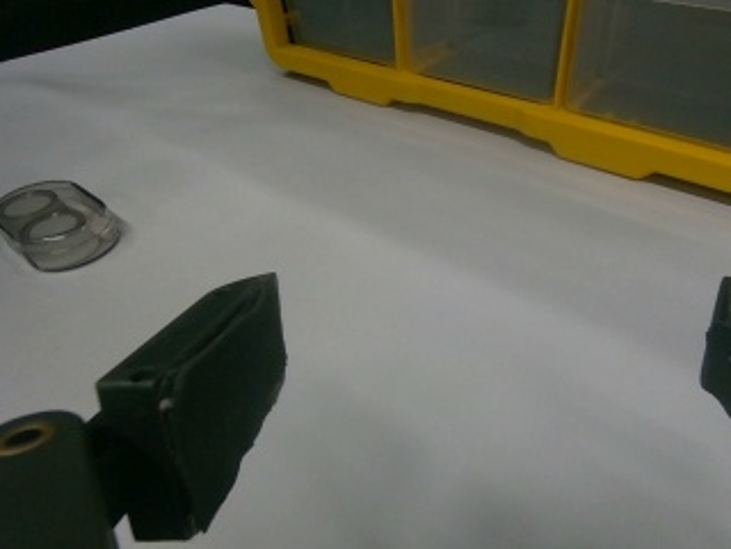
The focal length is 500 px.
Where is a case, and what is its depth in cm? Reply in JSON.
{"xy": [55, 225], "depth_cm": 23.3}
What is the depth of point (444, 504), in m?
0.152
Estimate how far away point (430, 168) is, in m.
0.301
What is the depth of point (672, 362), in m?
0.189
